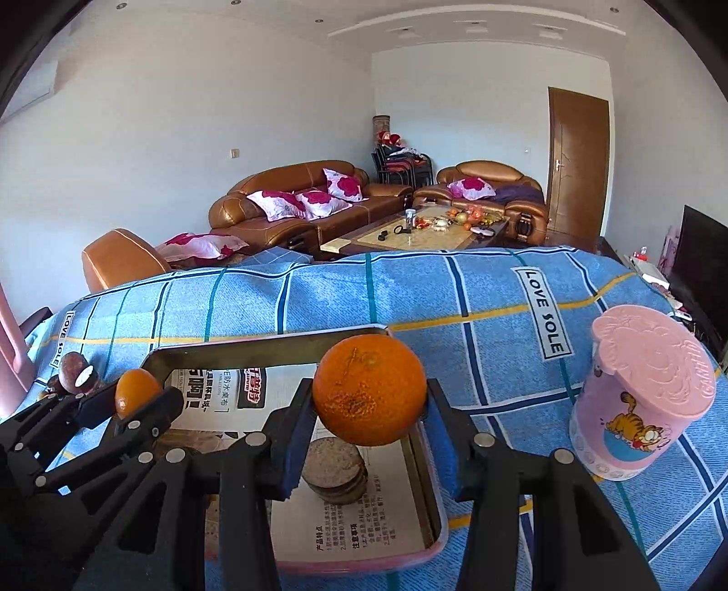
Where along the depth axis is the spot at pixel (290, 229), counting from the camera?
A. 1.8 metres B. 3.3 metres
A
Estimate the distance from the camera to the spot at pixel (180, 363).
A. 0.2 metres B. 0.1 metres
A
How far away from the viewer does the spot at pixel (406, 75) sit?
A. 3.1 metres B. 1.8 metres C. 1.0 metres
A
Give me the range from the camera to the spot at pixel (269, 121).
A. 4.0 metres B. 2.3 metres
B
At what distance from the camera does the spot at pixel (303, 395) appear?
A. 0.4 metres B. 0.9 metres C. 0.2 metres D. 0.1 metres
D
For this image, determine the depth of the spot at pixel (437, 193).
A. 2.9 metres B. 1.9 metres
A
For this image, is the spot at pixel (259, 438) less than 0.2 metres away from the camera?
A. No B. Yes
B
